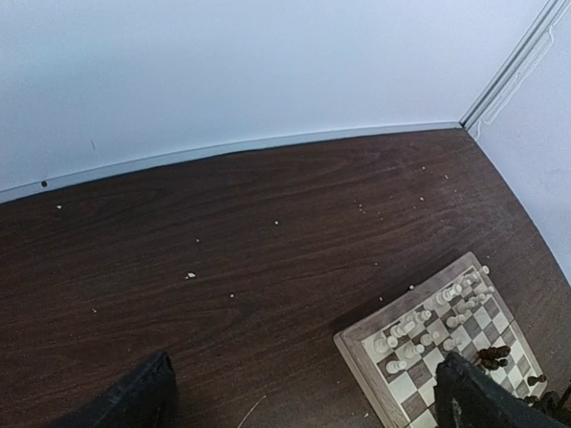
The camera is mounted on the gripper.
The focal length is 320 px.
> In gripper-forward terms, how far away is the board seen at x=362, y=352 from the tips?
About 18.7cm.
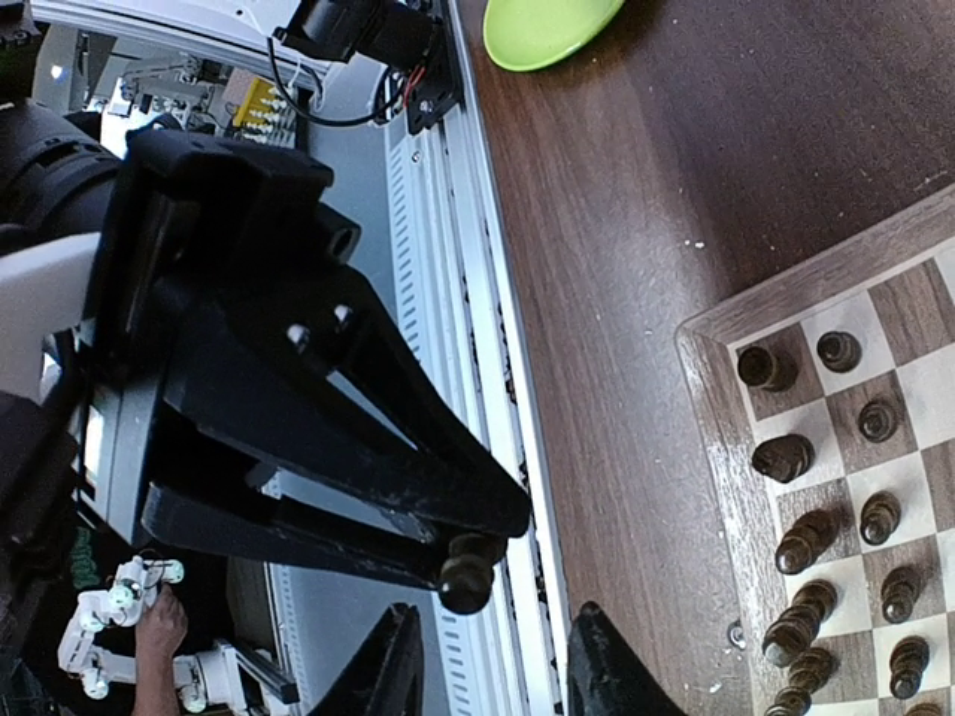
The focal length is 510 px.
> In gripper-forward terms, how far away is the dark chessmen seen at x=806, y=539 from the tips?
About 3.6cm.
